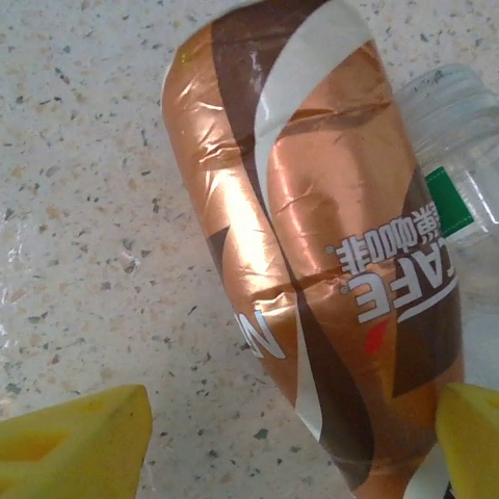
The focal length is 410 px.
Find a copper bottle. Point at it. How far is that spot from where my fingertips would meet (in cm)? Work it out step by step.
Where the fingertips would meet: at (292, 404), depth ≈ 9.3 cm
Copper bottle: at (316, 260), depth ≈ 8.3 cm
Ahead = object depth − fingertip depth = 8.3 − 9.3 = -1.0 cm
Right of the fingertips ≈ 0.5 cm
Down from the fingertips ≈ -3.3 cm
Distance = √(ahead² + right² + down²) = √((-1.0)² + 0.5² + (-3.3)²) = 3.5 cm
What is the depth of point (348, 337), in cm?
8.5
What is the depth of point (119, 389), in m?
0.086
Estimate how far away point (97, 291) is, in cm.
12.6
